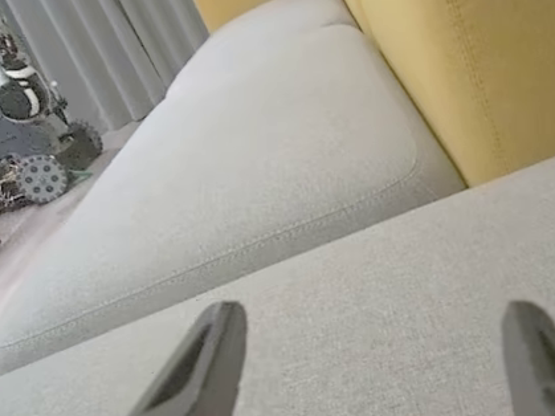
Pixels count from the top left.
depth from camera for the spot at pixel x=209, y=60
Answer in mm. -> Maybe 1953 mm.
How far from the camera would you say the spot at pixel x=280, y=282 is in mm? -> Roughly 467 mm from the viewpoint.
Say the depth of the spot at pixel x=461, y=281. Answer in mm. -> Depth: 356 mm.
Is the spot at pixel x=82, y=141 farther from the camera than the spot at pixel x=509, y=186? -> yes
